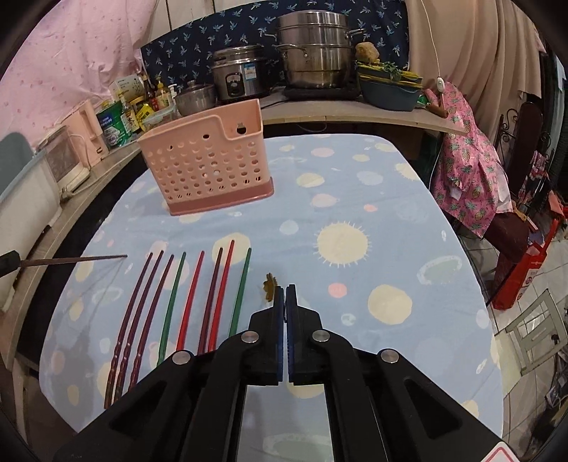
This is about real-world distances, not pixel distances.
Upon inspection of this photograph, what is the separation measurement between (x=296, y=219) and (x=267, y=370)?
0.799 feet

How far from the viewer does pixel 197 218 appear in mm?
329

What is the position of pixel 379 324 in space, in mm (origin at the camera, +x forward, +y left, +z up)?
(185, -90, -81)

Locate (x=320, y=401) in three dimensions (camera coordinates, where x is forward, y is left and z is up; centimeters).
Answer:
(14.6, -2.9, -13.6)

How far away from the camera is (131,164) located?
1.880 feet

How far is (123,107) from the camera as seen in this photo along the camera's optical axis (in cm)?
62.5

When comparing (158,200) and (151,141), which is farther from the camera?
(158,200)

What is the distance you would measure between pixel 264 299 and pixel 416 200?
267mm

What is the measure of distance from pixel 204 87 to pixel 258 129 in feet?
2.24

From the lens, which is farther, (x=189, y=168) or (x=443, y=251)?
(x=189, y=168)

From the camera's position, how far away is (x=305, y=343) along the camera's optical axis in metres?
0.08

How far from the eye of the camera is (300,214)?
0.995 ft

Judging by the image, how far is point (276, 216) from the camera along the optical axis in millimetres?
307

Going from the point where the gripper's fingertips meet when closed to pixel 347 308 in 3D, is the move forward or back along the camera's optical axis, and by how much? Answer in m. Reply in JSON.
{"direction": "forward", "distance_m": 0.073}

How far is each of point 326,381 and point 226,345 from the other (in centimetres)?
3.8

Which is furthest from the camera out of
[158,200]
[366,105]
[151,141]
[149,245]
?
[366,105]

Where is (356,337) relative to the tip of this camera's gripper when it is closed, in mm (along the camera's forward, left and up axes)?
(52, -64, -54)

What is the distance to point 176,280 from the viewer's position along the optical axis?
0.820ft

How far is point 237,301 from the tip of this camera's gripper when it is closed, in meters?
0.11

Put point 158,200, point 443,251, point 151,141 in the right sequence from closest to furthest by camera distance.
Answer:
point 443,251
point 151,141
point 158,200

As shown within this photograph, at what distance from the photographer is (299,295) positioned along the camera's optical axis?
0.22 m

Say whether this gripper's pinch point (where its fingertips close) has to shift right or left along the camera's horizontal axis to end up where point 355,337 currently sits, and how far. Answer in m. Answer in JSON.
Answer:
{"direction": "right", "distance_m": 0.063}

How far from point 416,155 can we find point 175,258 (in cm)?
86.6

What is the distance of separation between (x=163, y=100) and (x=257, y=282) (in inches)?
43.69

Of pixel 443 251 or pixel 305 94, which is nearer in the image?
pixel 443 251

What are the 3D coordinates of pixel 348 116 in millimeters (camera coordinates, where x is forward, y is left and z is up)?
(533, -177, 344)

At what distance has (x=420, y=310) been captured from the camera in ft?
0.61
